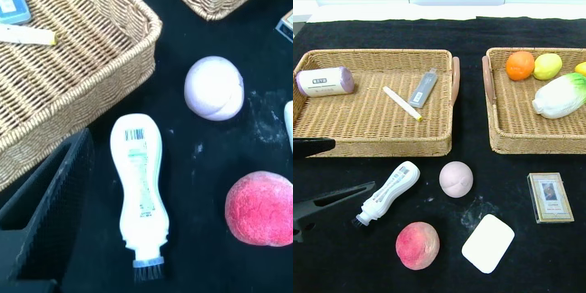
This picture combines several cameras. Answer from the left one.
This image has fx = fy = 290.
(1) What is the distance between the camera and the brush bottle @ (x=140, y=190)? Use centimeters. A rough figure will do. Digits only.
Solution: 26
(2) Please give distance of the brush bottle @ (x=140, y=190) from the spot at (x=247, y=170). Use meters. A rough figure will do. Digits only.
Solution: 0.12
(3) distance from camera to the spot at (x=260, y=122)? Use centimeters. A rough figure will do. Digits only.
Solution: 33
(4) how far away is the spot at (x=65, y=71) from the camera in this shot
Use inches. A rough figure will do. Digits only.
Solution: 13
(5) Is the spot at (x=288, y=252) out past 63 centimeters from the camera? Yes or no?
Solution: No.
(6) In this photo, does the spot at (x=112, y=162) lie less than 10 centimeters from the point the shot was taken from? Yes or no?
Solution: No.
